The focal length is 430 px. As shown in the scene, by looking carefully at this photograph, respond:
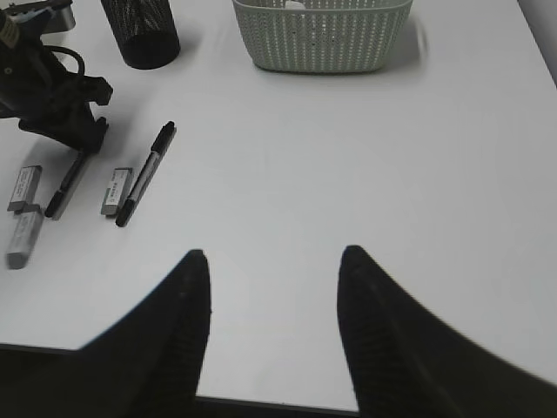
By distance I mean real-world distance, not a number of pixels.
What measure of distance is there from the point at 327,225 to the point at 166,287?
0.976ft

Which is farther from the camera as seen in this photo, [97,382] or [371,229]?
[371,229]

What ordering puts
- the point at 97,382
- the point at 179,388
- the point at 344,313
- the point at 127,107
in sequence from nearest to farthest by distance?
the point at 97,382, the point at 179,388, the point at 344,313, the point at 127,107

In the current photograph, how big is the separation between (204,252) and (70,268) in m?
0.12

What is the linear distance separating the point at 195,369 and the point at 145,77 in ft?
1.60

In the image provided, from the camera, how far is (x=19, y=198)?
0.41 m

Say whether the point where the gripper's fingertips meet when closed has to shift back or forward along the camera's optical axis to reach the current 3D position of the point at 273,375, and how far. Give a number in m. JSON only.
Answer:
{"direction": "forward", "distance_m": 0.189}

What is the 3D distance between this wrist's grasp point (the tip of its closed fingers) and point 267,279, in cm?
24.0

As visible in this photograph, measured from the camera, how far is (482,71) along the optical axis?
1.644ft

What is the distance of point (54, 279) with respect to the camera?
0.37 meters

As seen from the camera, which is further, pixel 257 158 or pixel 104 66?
pixel 104 66

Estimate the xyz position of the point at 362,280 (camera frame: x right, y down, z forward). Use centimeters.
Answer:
(1.9, 2.0, 9.8)

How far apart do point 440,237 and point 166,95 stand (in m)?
0.34

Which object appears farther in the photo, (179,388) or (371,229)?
(371,229)

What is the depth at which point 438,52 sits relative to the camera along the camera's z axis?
1.731 ft

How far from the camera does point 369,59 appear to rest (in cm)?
49.4

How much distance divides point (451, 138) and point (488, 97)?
0.08 metres

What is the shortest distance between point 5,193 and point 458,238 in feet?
1.42

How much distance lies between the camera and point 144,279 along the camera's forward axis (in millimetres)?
362

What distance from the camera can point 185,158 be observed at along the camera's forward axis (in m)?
0.44

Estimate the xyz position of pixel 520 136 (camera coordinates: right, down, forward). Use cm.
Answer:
(24.2, -5.7, 43.6)

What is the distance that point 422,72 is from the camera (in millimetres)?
506

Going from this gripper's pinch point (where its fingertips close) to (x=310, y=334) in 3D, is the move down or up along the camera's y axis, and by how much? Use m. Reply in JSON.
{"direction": "down", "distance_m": 0.082}

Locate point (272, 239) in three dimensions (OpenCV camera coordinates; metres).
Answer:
(-0.007, 0.041, 0.379)

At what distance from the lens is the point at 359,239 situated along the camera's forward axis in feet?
1.22

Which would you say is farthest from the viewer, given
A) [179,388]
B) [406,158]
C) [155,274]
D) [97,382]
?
[406,158]

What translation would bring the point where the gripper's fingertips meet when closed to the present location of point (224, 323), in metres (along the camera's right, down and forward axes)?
(-0.043, 0.077, 0.214)
